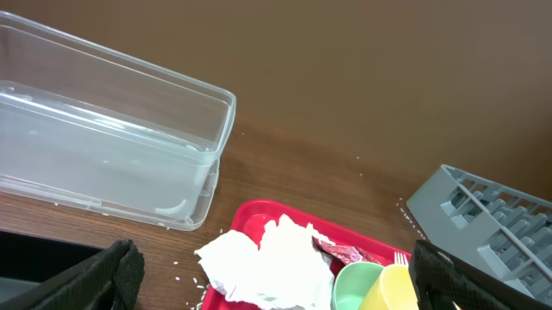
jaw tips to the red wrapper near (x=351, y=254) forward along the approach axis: 7.1 in
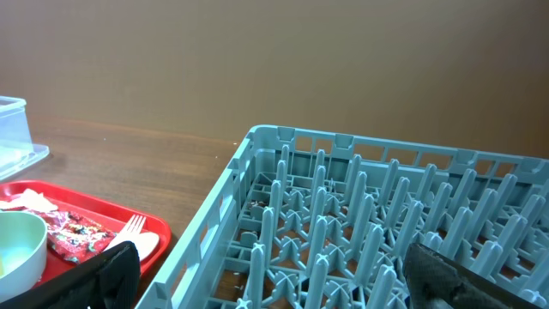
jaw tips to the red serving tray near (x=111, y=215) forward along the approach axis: 9.2 in
